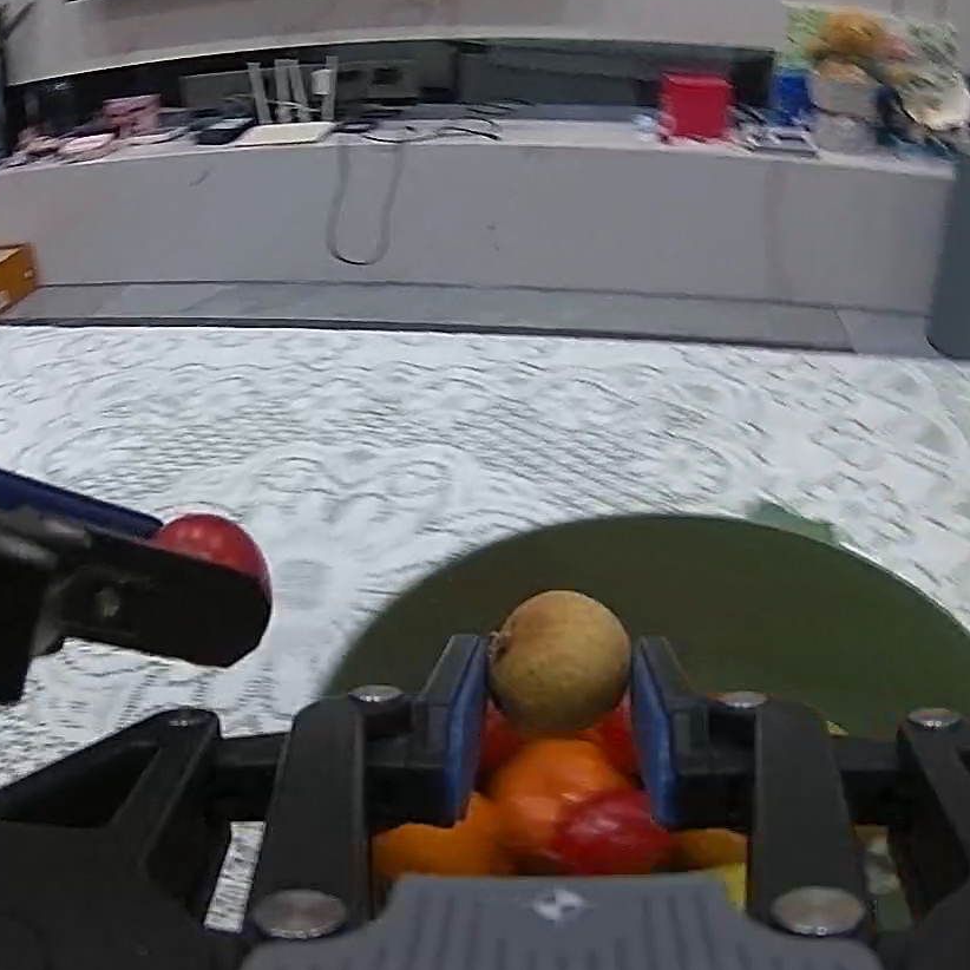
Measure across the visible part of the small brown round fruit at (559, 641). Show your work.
Real size ≈ 2.4 cm
Opposite edges: (559, 590), (559, 736)
Apparent size = 736 − 590 = 146 px
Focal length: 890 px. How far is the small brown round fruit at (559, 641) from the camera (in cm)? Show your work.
Depth = focal length × real size / apparent size = 890 × 2.4 / 146 = 14.6 cm
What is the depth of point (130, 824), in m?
0.064
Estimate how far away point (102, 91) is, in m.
1.945
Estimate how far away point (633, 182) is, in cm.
167.5
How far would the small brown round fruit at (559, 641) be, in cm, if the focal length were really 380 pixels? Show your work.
Depth = focal length × real size / apparent size = 380 × 2.4 / 146 = 6.2 cm
